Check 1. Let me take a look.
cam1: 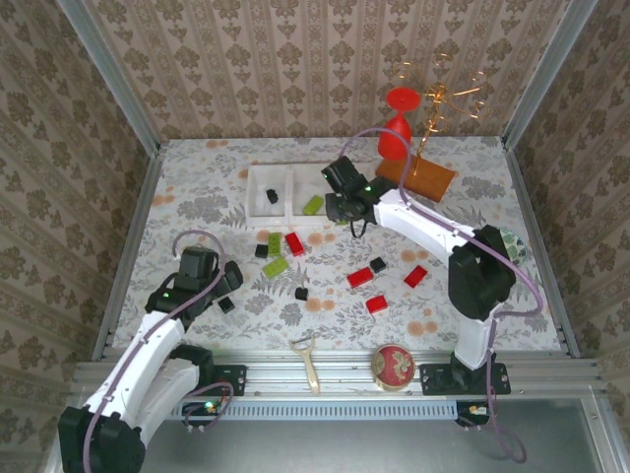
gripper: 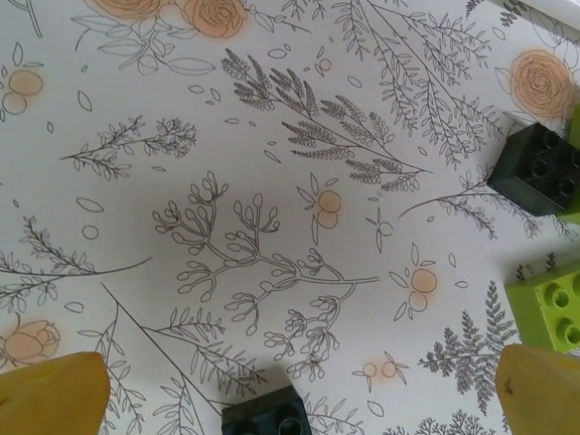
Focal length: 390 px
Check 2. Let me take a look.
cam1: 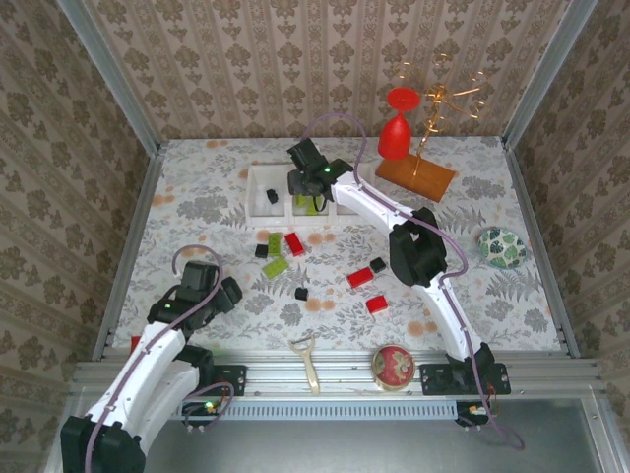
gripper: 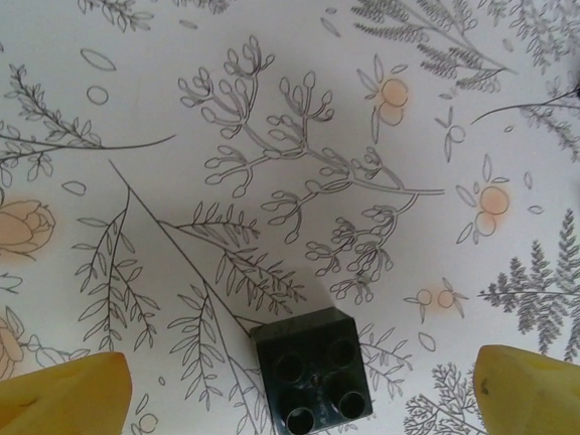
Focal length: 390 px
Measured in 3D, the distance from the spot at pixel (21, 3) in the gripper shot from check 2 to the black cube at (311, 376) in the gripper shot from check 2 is 0.15 m.
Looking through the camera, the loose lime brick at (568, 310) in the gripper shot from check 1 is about 0.17 m away.
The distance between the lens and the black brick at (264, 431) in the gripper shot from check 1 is 0.14 m.
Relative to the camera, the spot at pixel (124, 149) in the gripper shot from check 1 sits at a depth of 0.17 m.
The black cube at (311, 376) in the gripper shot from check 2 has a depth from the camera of 0.12 m.
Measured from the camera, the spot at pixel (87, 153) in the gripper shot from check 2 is 0.13 m away.
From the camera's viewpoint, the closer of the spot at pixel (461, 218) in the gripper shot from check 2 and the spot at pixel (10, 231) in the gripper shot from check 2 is the spot at pixel (10, 231) in the gripper shot from check 2.
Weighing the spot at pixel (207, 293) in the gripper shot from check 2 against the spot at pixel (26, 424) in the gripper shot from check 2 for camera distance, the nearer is the spot at pixel (26, 424) in the gripper shot from check 2.
